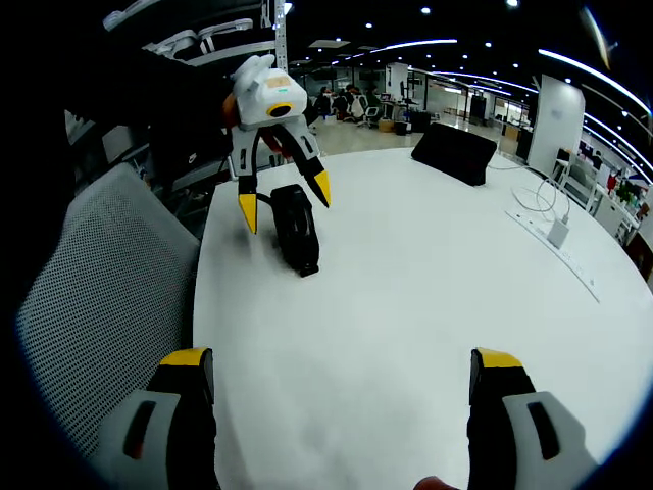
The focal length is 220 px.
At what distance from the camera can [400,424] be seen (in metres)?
0.128

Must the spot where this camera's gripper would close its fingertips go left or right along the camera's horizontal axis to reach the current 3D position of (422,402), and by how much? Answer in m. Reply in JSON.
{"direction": "right", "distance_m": 0.069}

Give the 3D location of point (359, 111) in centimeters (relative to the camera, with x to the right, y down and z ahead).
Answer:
(53.1, -308.1, 406.7)

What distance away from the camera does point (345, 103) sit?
4.191 m

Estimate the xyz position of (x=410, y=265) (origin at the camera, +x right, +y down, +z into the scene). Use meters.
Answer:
(0.094, 0.018, 0.260)

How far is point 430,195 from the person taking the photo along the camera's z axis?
1.312 feet

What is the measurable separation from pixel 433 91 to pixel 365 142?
3.282 m

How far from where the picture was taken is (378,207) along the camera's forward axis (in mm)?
367

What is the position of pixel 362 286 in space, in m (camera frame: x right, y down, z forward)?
(0.031, 0.039, 0.241)

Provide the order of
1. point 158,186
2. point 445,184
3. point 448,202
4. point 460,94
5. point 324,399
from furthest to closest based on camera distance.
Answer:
point 460,94 > point 158,186 > point 445,184 > point 448,202 > point 324,399

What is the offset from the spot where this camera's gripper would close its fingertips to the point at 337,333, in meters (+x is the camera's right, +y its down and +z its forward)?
(-0.002, 0.017, 0.074)

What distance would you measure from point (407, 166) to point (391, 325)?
460mm

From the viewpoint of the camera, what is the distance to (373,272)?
25.7 cm

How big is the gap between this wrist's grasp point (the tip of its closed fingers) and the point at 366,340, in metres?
0.074

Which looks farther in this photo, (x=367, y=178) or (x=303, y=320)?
(x=367, y=178)

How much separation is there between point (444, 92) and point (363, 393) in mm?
6570

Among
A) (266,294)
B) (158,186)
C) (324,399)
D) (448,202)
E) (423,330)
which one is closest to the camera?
(324,399)

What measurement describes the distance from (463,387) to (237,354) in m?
0.217

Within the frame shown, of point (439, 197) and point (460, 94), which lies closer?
point (439, 197)

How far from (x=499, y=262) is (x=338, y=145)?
3396mm

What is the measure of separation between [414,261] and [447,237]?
83 millimetres

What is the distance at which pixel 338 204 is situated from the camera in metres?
0.381

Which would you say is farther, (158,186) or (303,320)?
(158,186)

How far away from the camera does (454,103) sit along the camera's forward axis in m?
4.170

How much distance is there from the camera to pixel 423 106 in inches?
171.43

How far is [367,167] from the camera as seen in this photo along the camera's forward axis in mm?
516

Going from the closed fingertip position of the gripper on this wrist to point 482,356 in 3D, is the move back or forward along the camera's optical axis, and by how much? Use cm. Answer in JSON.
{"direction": "back", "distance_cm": 4.5}
